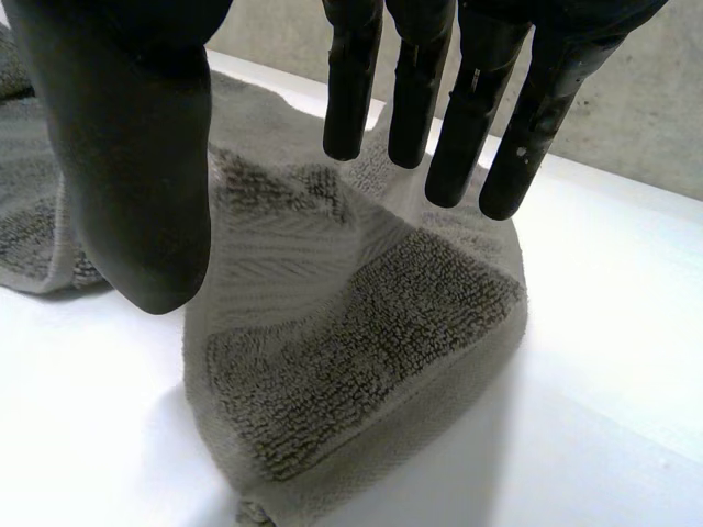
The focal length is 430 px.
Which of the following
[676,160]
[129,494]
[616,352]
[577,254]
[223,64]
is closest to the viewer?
[129,494]

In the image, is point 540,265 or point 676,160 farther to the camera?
point 676,160

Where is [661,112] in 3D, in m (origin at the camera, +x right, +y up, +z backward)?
(0.404, 0.190, -0.551)

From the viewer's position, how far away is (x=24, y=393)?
199mm

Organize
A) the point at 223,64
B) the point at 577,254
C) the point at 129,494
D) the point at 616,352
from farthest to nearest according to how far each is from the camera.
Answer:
1. the point at 223,64
2. the point at 577,254
3. the point at 616,352
4. the point at 129,494

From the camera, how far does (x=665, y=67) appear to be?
0.53 meters

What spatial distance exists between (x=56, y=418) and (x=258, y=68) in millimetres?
738

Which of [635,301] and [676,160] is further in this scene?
[676,160]

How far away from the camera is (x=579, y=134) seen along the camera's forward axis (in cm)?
60.5

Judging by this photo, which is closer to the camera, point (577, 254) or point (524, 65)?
point (577, 254)

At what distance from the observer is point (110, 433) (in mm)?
191

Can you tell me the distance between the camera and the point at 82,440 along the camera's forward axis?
0.19 meters

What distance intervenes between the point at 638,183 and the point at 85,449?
0.66 m

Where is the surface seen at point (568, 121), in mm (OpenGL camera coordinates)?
(311, 195, -605)

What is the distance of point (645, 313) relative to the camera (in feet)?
1.06

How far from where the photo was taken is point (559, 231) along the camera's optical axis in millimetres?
419

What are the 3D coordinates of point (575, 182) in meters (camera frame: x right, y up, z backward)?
(0.282, 0.096, -0.534)

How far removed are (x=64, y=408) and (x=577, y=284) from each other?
1.163ft

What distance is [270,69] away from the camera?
2.623ft

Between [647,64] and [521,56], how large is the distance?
0.15 m

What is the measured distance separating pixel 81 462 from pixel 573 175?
590 mm

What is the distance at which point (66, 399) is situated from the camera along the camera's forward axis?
7.87 inches

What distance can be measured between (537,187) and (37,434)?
0.50 meters
